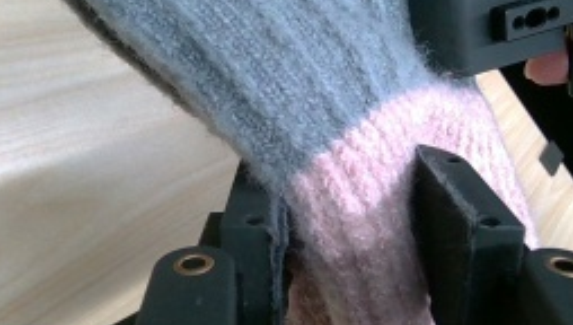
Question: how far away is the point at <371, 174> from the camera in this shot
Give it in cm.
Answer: 8.9

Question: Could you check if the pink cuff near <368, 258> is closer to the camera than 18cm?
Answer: Yes

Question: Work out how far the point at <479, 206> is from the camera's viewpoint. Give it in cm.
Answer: 7.6

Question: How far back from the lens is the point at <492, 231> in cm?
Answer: 7.1

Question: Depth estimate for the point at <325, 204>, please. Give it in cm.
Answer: 8.5

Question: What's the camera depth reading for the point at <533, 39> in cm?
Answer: 12.3

